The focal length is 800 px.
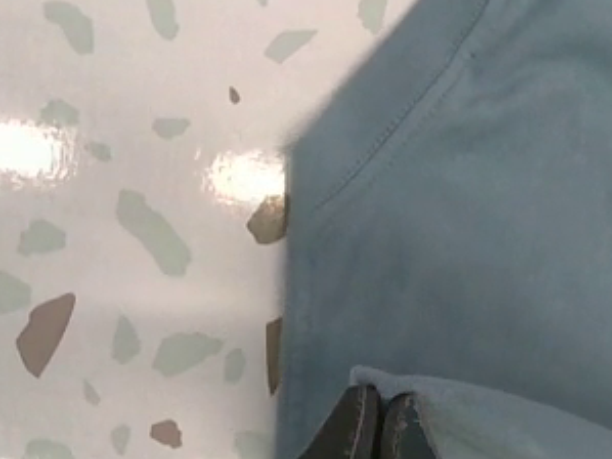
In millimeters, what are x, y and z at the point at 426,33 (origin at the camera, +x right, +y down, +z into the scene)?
(42, -68, 279)

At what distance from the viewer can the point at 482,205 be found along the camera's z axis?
28.5 centimetres

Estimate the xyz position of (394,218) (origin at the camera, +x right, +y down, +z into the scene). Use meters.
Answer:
(0.031, -0.004, 0.280)

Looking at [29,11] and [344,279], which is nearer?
[29,11]

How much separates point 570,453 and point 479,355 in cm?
5.3

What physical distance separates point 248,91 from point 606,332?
0.16 meters

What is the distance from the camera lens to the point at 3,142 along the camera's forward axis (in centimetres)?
25.9

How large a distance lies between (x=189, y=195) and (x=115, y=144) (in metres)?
0.03

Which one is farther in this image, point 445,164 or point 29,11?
point 445,164

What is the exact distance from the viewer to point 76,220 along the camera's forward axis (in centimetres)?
26.3

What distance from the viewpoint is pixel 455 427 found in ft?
0.95

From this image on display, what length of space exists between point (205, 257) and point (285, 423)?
0.207 ft

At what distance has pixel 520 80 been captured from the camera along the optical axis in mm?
286

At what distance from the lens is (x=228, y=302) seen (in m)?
0.27

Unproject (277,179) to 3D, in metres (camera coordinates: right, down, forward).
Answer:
(-0.009, -0.016, 0.273)

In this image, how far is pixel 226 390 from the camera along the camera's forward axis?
0.27 meters

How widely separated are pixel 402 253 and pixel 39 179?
11.9 cm

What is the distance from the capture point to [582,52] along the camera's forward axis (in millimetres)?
290

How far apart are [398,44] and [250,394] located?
13.0 cm

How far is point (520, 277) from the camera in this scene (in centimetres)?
29.0
